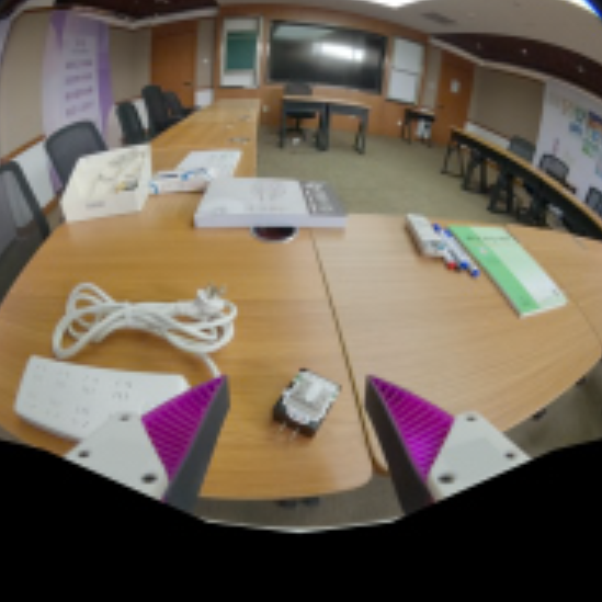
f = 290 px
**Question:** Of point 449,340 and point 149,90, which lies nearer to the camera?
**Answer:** point 449,340

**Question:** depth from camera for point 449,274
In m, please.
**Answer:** 0.452 meters

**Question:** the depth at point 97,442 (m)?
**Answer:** 0.071 meters

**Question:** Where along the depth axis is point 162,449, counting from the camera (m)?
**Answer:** 0.083 meters

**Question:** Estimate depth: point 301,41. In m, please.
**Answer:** 3.559 meters

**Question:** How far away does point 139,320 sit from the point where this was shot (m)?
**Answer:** 0.289 meters

